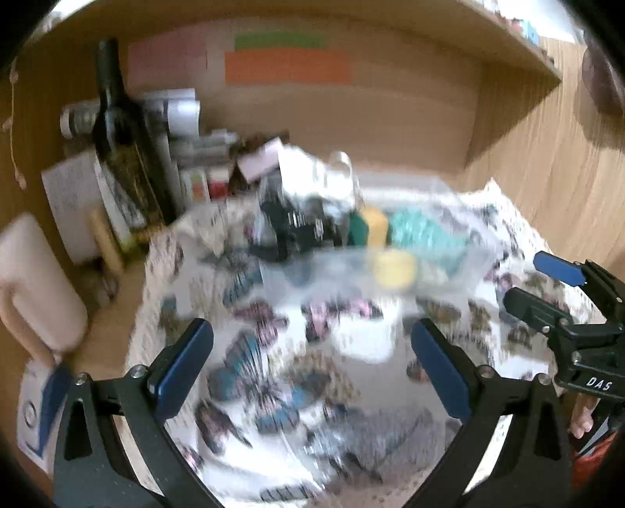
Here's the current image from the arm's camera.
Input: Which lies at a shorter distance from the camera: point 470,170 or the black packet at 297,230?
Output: The closer one is the black packet at 297,230.
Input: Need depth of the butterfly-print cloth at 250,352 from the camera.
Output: About 18.7 centimetres.
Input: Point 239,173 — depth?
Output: Looks like 33.2 centimetres.
